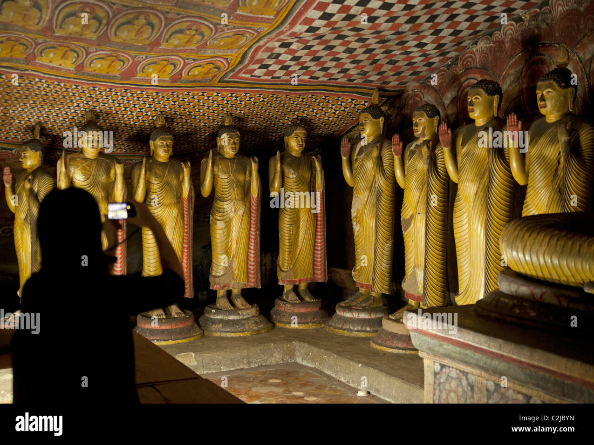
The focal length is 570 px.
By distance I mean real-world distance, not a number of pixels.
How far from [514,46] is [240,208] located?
292cm

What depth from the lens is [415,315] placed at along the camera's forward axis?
8.16ft

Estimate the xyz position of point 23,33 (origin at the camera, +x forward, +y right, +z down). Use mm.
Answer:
(4172, -2010, -1390)

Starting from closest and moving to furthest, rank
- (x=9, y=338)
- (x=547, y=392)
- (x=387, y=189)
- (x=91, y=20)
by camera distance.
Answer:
(x=547, y=392) < (x=9, y=338) < (x=91, y=20) < (x=387, y=189)

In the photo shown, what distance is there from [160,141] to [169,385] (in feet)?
11.9

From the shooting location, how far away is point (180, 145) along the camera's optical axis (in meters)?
6.34

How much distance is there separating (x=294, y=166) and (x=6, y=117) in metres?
2.70

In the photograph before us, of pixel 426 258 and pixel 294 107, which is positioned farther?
pixel 294 107

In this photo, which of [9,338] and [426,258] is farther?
[426,258]

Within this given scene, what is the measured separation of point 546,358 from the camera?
197 centimetres

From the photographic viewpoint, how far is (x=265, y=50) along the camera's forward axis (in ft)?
16.4

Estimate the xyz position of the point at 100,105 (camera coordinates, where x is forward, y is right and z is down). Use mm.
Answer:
(5302, -1828, -1092)

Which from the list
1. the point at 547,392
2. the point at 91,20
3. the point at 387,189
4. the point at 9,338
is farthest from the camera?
the point at 387,189

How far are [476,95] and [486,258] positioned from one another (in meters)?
1.30

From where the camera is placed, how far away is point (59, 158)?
566 cm

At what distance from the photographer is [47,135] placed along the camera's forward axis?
18.2ft

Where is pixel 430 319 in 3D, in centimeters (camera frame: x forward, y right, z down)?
(241, 57, 41)

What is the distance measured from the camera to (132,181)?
544 centimetres

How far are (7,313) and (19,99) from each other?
224 cm

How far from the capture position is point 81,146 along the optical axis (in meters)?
5.27

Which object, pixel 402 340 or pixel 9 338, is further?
pixel 402 340

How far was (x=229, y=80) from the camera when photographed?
5408 mm

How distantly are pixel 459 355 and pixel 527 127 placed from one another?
2618 millimetres
